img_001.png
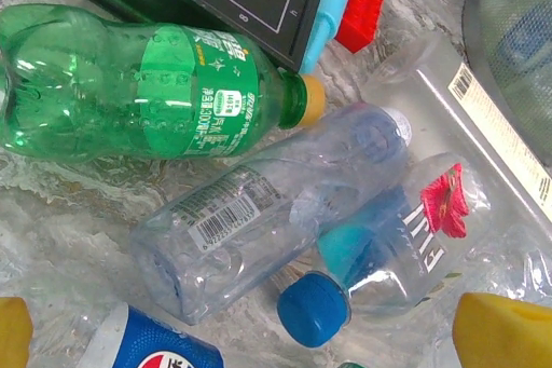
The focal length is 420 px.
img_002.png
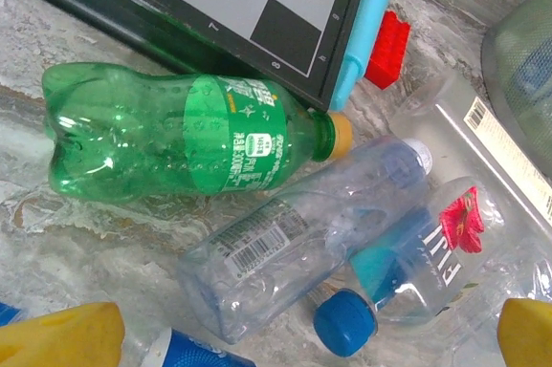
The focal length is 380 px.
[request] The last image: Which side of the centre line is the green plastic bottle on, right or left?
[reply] left
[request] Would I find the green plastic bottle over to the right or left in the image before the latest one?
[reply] left
